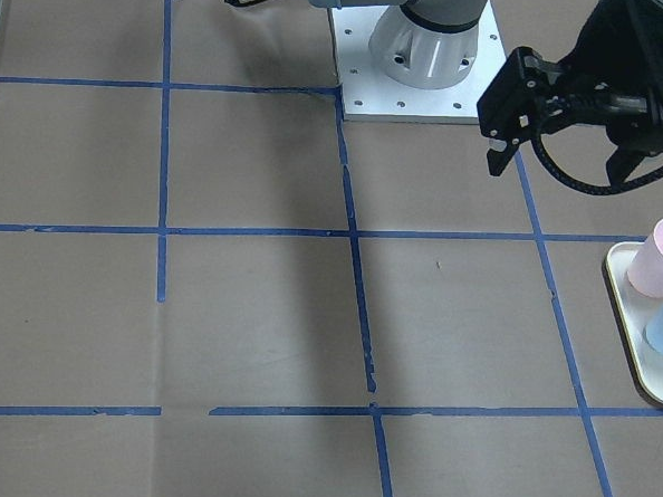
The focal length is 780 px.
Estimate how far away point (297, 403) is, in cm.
86.5
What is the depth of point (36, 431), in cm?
83.5
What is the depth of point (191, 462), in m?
0.828
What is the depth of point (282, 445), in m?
0.839
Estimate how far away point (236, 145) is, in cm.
104.4
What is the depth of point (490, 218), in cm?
100.3
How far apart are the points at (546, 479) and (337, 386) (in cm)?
24.1
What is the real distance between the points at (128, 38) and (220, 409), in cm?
59.0
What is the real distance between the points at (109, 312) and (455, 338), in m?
0.407
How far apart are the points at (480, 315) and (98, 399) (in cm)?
46.2
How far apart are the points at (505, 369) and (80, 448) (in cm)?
48.9
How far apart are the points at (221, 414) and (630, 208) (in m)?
0.615
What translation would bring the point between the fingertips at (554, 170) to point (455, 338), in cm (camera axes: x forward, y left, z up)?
33.5, -2.8, -14.4
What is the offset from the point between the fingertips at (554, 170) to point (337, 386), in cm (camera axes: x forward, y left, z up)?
30.0, 11.6, -19.6
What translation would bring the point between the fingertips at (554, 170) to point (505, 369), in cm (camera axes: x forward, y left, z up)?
32.2, -8.1, -17.8
